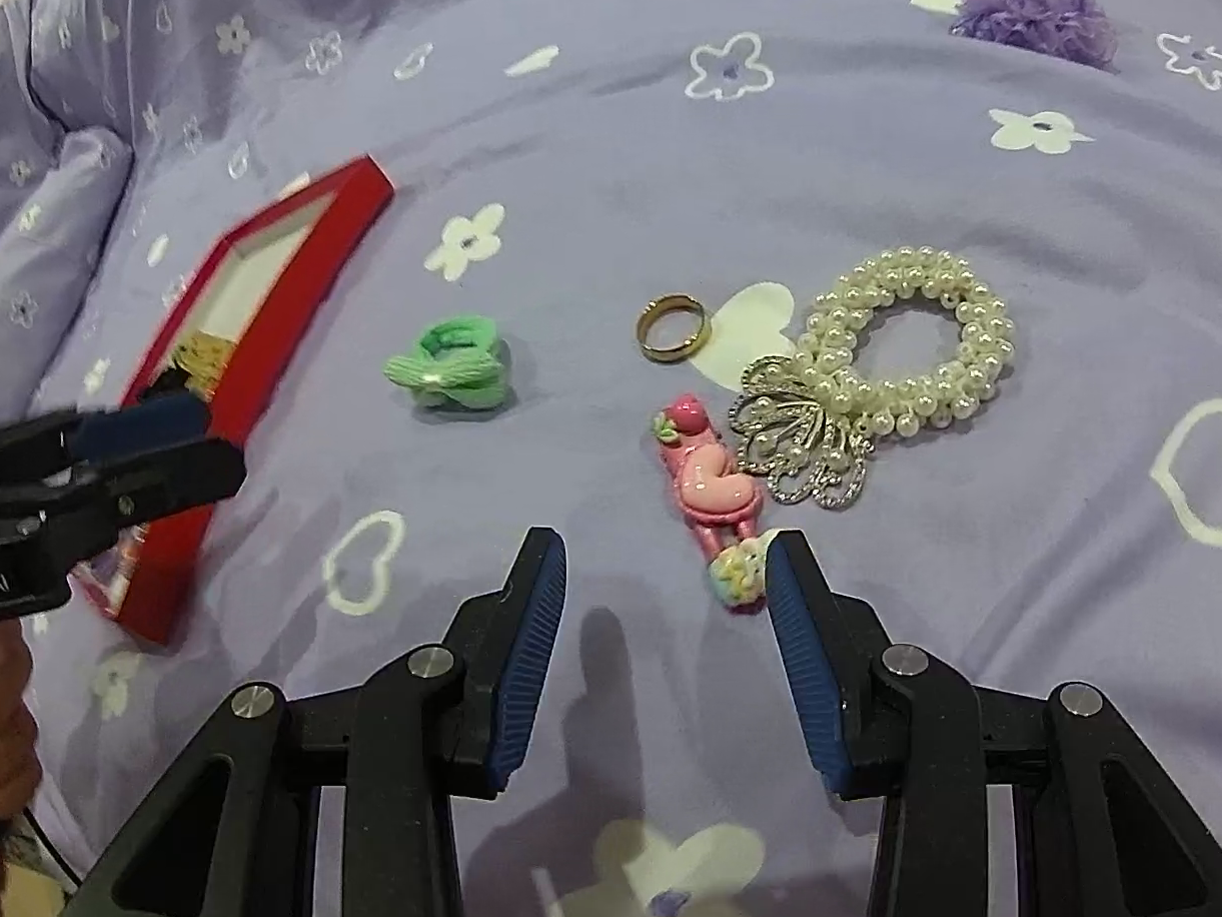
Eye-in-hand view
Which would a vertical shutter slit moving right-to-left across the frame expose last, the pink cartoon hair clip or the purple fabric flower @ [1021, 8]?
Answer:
The pink cartoon hair clip
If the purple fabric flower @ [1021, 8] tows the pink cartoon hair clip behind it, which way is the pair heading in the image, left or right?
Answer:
Right
